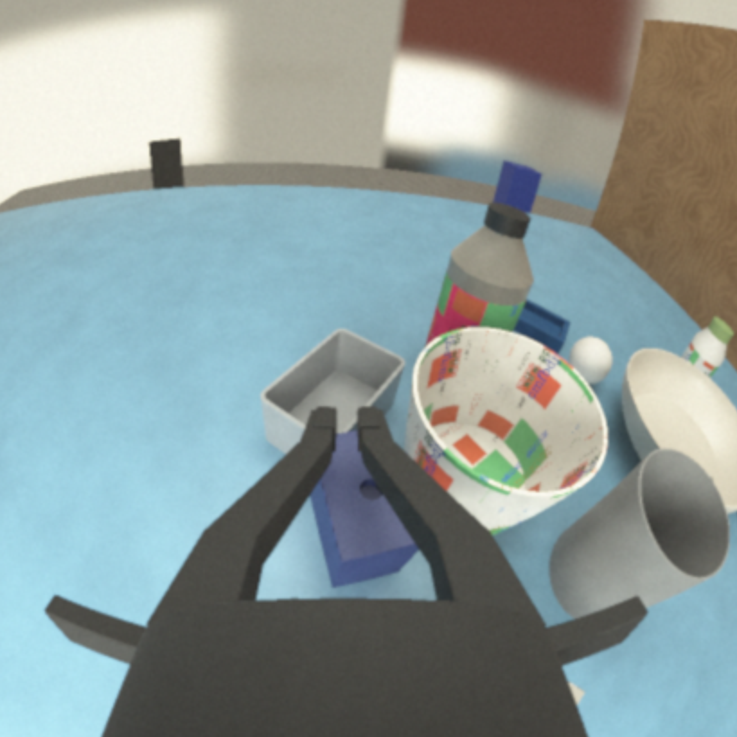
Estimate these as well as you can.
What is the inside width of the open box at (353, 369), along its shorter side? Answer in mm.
49 millimetres
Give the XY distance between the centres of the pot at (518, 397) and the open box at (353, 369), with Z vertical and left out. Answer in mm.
96 millimetres
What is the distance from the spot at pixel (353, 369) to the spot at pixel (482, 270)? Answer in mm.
115 millimetres
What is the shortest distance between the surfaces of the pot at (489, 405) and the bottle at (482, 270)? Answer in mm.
29 millimetres
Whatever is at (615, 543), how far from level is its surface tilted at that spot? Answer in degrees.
90 deg
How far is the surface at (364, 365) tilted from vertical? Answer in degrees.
0 deg
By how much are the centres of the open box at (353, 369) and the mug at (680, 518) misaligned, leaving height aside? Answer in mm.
205 millimetres
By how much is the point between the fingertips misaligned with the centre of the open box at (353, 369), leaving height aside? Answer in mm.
61 millimetres
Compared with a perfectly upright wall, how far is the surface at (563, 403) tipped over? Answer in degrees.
7 deg
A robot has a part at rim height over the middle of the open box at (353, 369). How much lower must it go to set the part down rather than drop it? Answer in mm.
38 millimetres
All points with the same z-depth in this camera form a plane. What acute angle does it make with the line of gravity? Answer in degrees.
44 deg
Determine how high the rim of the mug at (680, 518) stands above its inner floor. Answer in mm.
80 millimetres
